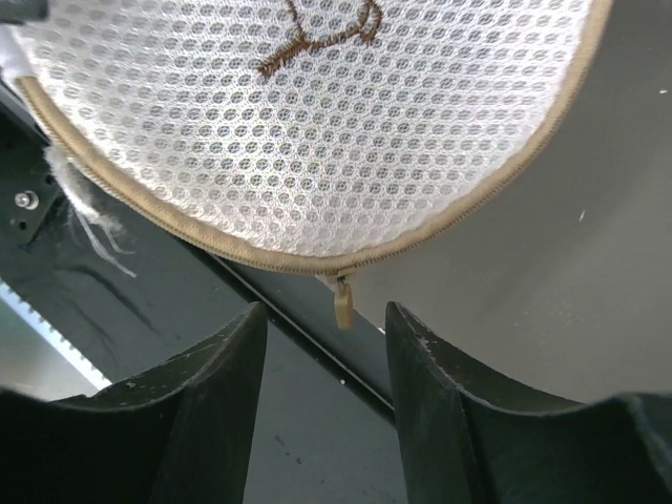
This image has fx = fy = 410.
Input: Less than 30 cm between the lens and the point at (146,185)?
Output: yes
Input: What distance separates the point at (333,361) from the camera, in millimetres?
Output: Roughly 269 mm from the viewpoint.
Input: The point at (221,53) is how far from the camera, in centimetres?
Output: 10.7 cm from the camera.
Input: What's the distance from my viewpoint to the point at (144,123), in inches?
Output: Somewhere near 4.2 in.
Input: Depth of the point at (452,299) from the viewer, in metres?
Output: 0.243 m from the camera.
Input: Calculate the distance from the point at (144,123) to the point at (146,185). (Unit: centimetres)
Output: ~1.6 cm
